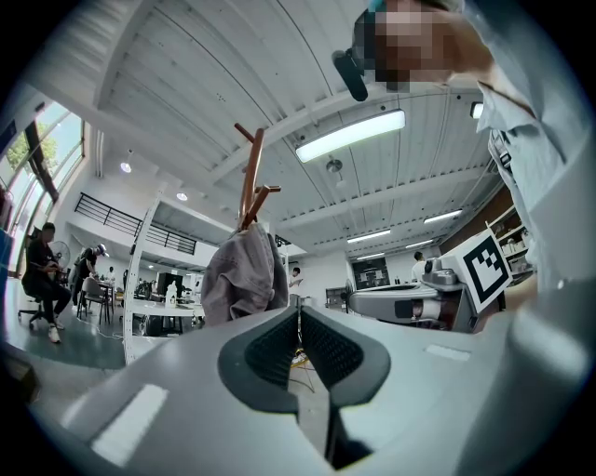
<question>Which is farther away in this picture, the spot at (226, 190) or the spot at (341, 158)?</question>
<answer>The spot at (226, 190).</answer>
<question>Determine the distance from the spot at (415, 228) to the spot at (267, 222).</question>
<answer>477cm.</answer>
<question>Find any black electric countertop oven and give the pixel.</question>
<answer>I'd need a view that shows the black electric countertop oven, and this one doesn't.</answer>
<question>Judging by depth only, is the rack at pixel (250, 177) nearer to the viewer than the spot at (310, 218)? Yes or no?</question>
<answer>Yes.</answer>
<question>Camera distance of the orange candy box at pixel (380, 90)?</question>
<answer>I don't see any orange candy box in this image.</answer>
